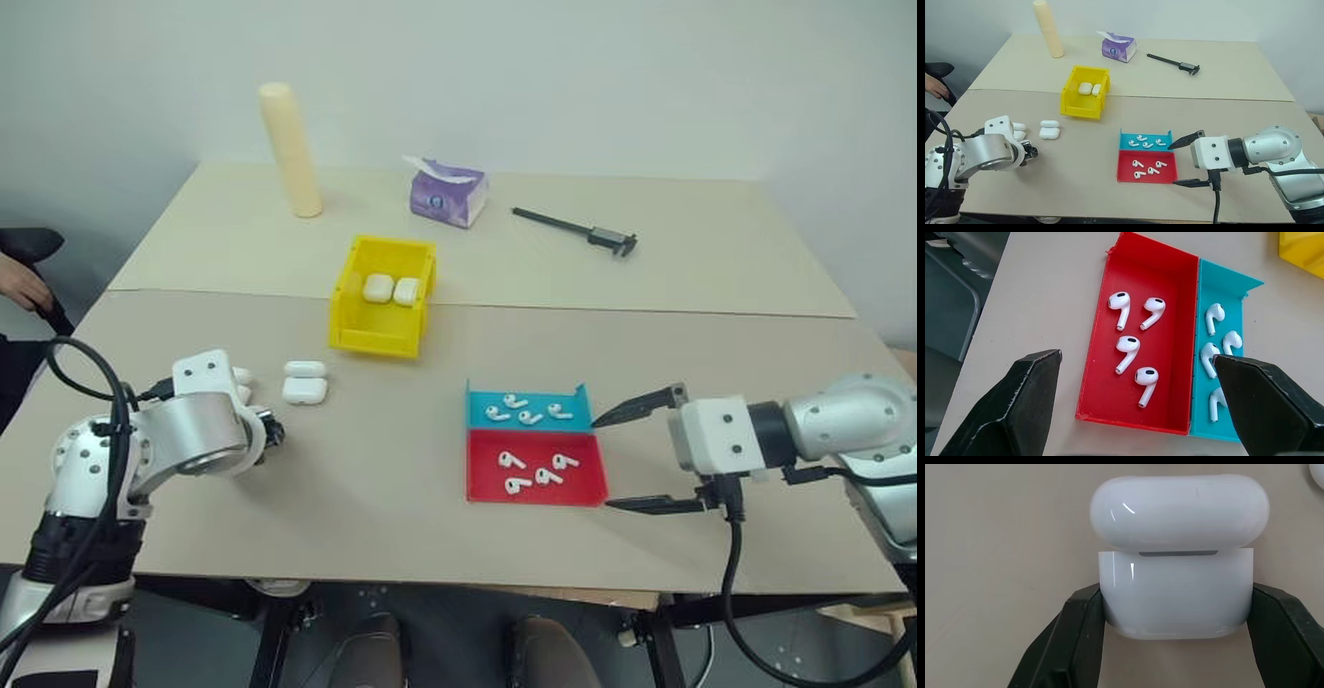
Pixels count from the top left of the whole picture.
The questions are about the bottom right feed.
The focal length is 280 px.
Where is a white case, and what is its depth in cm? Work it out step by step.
Location: (1175, 573)
Edge pixels: (1179, 477), (1182, 639)
Size in pixels = sqrt((1182 - 1179)**2 + (639 - 477)**2) = 162 px
True size ~ 4.8 cm
Depth = focal length * true size / size in pixels = 280 * 4.8 / 162 = 8.3 cm
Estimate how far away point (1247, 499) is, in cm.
7.2
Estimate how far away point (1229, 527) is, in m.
0.07
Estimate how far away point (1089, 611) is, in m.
0.08
